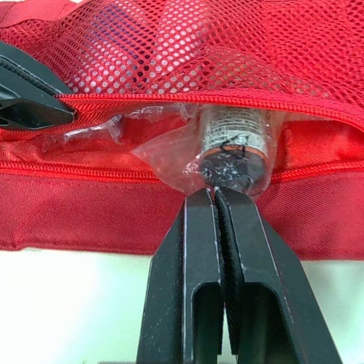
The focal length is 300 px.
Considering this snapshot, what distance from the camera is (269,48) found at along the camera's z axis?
0.443ft

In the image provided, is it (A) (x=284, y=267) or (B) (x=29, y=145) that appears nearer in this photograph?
(A) (x=284, y=267)

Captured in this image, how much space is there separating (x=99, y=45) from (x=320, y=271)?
137mm

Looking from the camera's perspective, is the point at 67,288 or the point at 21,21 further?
the point at 21,21

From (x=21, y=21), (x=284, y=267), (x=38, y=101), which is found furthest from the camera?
(x=21, y=21)

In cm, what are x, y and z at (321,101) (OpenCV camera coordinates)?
(5.2, -3.0, 10.8)

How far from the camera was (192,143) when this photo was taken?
110 mm

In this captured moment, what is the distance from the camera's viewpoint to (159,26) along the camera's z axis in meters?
0.14

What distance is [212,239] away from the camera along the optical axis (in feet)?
0.22

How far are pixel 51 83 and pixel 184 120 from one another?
5.4 cm

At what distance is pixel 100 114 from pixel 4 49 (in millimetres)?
44

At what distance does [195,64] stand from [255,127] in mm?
43

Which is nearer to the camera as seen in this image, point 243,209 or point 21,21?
point 243,209

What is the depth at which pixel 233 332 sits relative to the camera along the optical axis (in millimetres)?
67

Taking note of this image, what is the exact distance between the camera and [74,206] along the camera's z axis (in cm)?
12.9

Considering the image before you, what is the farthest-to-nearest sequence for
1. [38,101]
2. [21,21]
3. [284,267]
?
[21,21] > [38,101] > [284,267]

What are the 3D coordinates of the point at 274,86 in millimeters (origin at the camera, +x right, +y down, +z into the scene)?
(37, -38, 116)

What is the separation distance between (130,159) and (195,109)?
3.6 cm

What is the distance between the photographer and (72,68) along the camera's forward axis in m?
0.14

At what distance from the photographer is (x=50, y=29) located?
0.16 m

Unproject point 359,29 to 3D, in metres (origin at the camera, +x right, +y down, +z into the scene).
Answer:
(0.084, -0.071, 0.137)

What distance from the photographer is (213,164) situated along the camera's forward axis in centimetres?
10.2

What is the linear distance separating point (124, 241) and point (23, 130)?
0.06 meters
